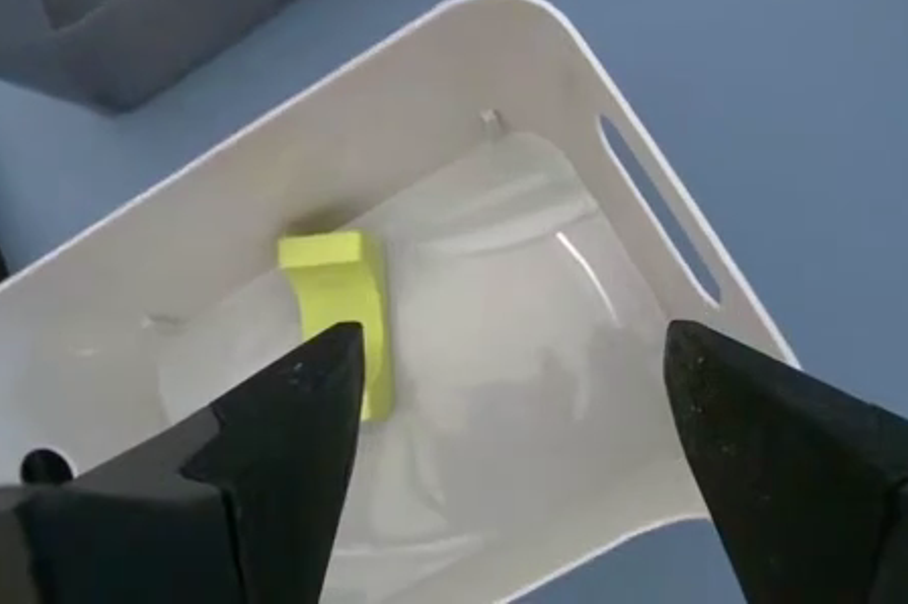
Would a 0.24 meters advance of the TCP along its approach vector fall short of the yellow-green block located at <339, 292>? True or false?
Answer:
false
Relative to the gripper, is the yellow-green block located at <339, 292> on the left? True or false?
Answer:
true
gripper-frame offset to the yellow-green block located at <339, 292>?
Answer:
left 0.050 meters, down 0.038 meters, forward 0.111 meters
